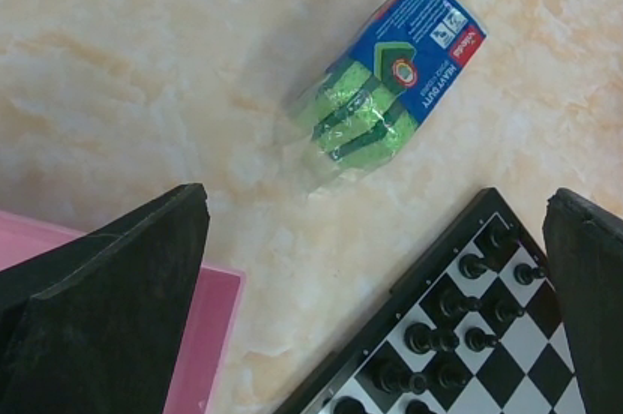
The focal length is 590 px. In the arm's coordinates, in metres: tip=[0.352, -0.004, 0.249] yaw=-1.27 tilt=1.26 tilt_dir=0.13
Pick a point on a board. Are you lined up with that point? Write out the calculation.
Board: at (505, 404)
Going straight down, the gripper lands at: (220, 267)
Error right in the image ≈ 0.213 m
Error up in the image ≈ -0.073 m
Image right, in the arm's axes = (cos(yaw), sin(yaw)) = (cos(-1.27), sin(-1.27)) = (0.296, -0.955)
Image up, in the arm's axes = (-sin(yaw), cos(yaw)) = (0.955, 0.296)
Move = error right × image right + error up × image up = 0.213 × (0.296, -0.955) + (-0.073) × (0.955, 0.296) = (-0.007, -0.225) m
New position = tip + move = (0.352, -0.004) + (-0.007, -0.225) = (0.345, -0.229) m
Length of the move = √((-0.007)² + (-0.225)²) = 0.225 m
Lined up (within 0.02 m)? 0.225 ≥ 0.02, so no
